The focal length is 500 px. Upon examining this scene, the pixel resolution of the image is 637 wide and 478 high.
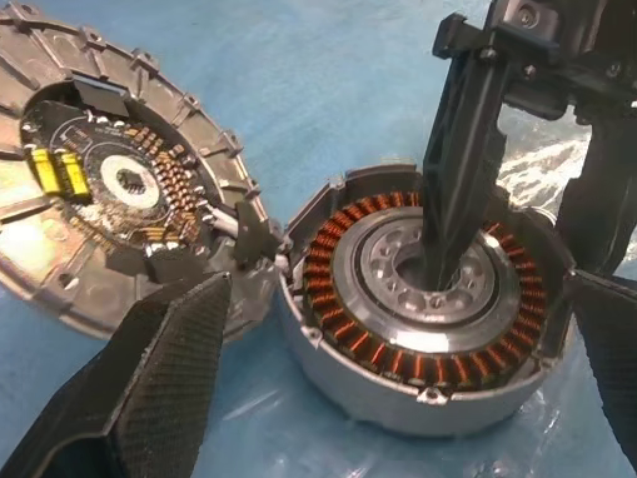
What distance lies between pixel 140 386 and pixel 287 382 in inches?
3.76

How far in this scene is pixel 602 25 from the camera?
0.400 feet

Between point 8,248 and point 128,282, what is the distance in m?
0.02

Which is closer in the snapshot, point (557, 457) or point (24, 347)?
point (557, 457)

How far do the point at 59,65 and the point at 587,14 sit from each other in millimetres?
135

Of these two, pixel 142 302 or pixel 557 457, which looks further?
pixel 557 457

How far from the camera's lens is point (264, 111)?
263mm

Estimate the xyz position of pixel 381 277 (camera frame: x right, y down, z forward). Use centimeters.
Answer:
(1.9, 1.2, 14.7)

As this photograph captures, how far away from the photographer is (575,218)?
162 mm

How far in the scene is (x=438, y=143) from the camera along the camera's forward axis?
146 millimetres

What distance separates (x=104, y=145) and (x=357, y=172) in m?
0.08

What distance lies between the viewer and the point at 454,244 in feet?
0.46

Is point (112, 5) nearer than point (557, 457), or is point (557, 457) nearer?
point (557, 457)

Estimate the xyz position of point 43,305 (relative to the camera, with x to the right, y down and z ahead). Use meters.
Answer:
(-0.054, 0.013, 0.099)

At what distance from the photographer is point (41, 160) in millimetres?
108

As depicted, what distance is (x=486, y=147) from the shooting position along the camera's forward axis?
13.6cm

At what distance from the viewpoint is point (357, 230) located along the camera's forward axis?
15.8cm

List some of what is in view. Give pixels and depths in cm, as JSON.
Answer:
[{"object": "motor housing", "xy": [424, 297], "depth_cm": 14.4}, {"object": "lid", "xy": [81, 208], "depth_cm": 11.2}]
